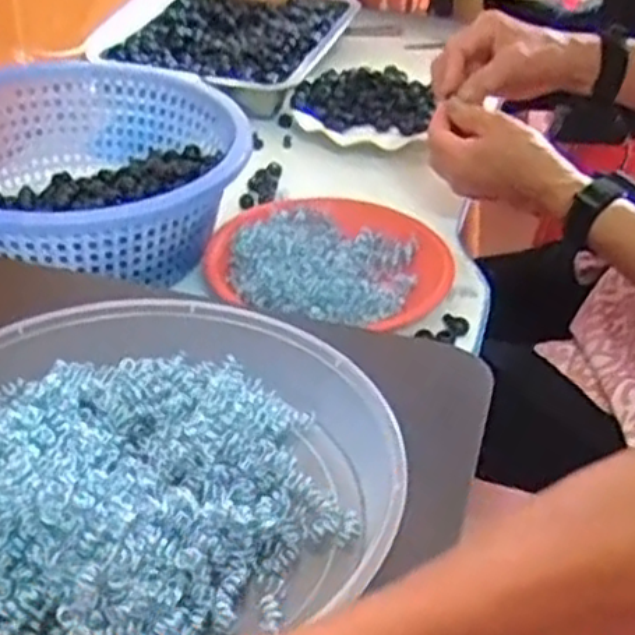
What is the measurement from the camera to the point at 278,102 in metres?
1.017

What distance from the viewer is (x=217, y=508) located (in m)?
0.392

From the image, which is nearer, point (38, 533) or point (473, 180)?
point (38, 533)

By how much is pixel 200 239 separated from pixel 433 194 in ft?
0.878

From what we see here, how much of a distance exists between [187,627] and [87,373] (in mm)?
164

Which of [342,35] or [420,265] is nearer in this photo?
[420,265]

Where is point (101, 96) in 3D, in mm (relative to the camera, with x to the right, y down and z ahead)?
(-200, -203, 860)

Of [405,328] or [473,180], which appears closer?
[405,328]

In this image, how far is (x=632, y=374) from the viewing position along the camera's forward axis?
781mm

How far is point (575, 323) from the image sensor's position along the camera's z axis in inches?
33.23

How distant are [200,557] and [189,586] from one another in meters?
0.014

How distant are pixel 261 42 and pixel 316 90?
10.4 cm

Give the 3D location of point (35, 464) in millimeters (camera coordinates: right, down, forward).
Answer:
(-121, 63, 389)

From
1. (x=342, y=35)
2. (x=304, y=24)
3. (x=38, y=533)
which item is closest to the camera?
(x=38, y=533)

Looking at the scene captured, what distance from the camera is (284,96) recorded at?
1.016 m

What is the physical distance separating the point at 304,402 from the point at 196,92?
1.461 ft

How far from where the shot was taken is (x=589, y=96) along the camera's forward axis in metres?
0.884

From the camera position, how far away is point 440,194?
0.886 m

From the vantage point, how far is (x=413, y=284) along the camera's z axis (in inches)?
29.61

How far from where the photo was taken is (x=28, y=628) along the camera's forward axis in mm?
352

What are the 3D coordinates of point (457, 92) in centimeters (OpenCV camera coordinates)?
(12.5, -20.1, 83.3)

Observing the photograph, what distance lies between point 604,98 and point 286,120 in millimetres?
333

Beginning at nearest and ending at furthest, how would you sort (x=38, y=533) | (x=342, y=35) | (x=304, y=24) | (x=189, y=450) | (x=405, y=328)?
1. (x=38, y=533)
2. (x=189, y=450)
3. (x=405, y=328)
4. (x=304, y=24)
5. (x=342, y=35)
